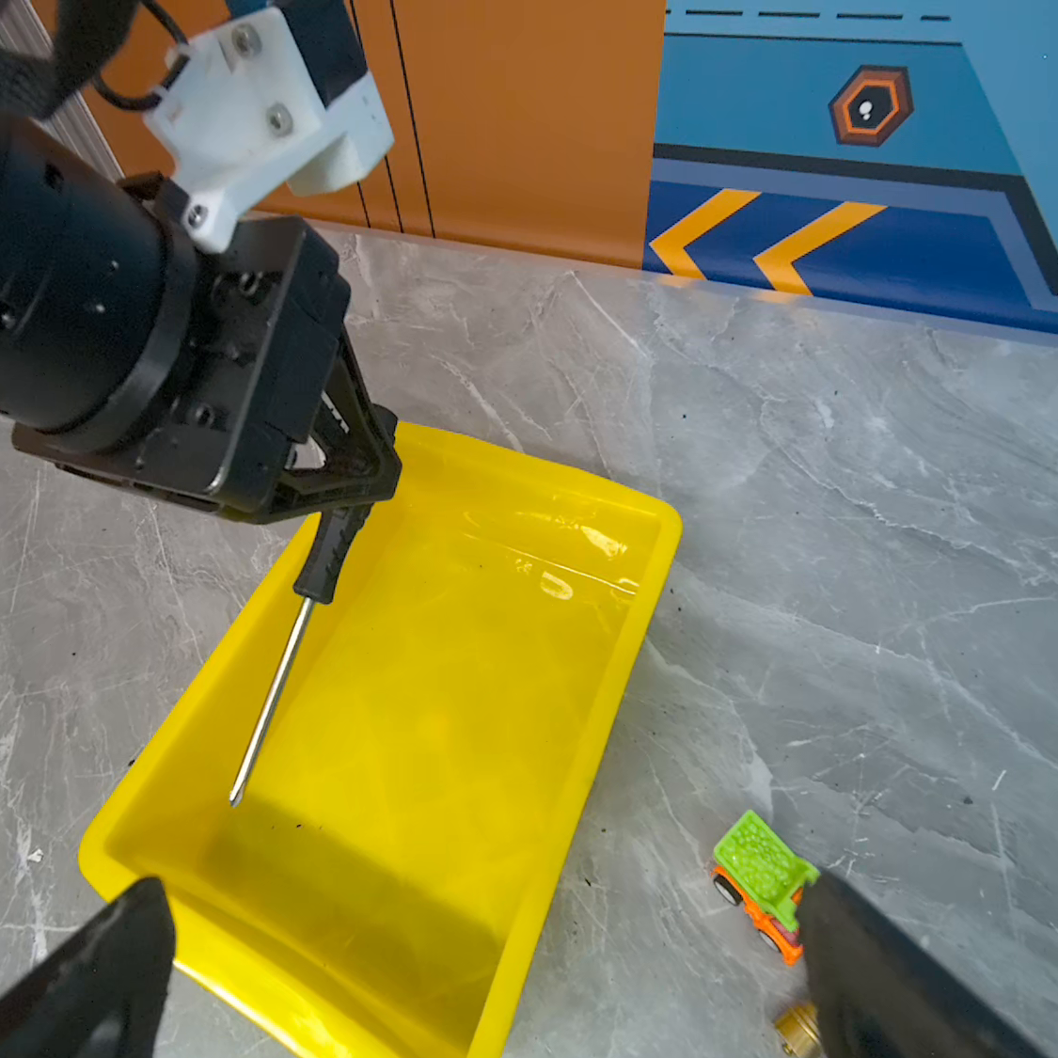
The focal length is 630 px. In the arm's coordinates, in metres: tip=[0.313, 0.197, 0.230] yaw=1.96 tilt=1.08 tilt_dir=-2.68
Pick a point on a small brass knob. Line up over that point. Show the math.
Small brass knob: at (799, 1035)
Spot straight below the gripper: (556, 990)
Offset right in the image ≈ 0.093 m
Offset up in the image ≈ -0.014 m
Image right, in the arm's axes = (cos(yaw), sin(yaw)) = (cos(1.96), sin(1.96)) = (-0.379, 0.925)
Image up, in the arm's axes = (-sin(yaw), cos(yaw)) = (-0.925, -0.379)
Move = offset right × image right + offset up × image up = 0.093 × (-0.379, 0.925) + (-0.014) × (-0.925, -0.379) = (-0.022, 0.091) m
Target = tip + move = (0.313, 0.197) + (-0.022, 0.091) = (0.291, 0.288) m
Distance to move = √((-0.022)² + 0.091²) = 0.094 m
Lined up to begin with (within 0.02 m)? 0.094 ≥ 0.02, so no
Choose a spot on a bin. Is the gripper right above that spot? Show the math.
Bin: at (540, 470)
Spot straight below the gripper: (556, 990)
Offset right in the image ≈ 0.006 m, ignoring height (the point only appears left of the landing spot because of the viewpoint)
Offset up in the image ≈ 0.208 m
Image right, in the arm's axes = (cos(yaw), sin(yaw)) = (cos(1.96), sin(1.96)) = (-0.379, 0.925)
Image up, in the arm's axes = (-sin(yaw), cos(yaw)) = (-0.925, -0.379)
Move = offset right × image right + offset up × image up = 0.006 × (-0.379, 0.925) + 0.208 × (-0.925, -0.379) = (-0.195, -0.073) m
Target = tip + move = (0.313, 0.197) + (-0.195, -0.073) = (0.118, 0.124) m
Distance to move = √((-0.195)² + (-0.073)²) = 0.208 m
Lined up (within 0.02 m)? 0.208 ≥ 0.02, so no
